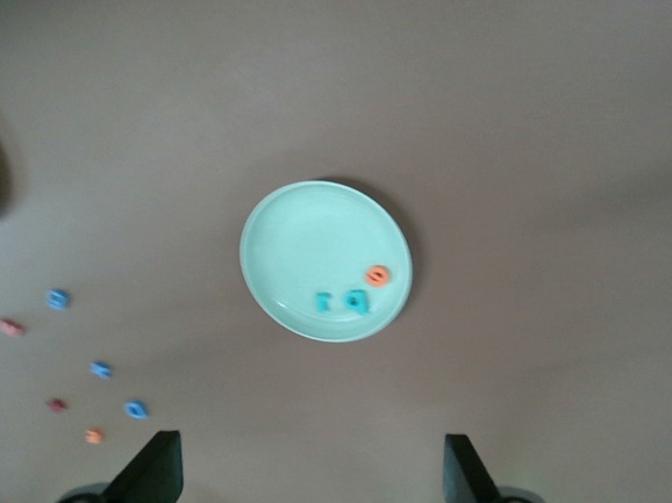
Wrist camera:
- the green plate located at (299,244) up/down from approach axis (gripper frame): up by 5.9 cm
- the green plate located at (299,244) left/right of gripper: left
- the green plate located at (299,244) distance from viewpoint: 53.2 cm
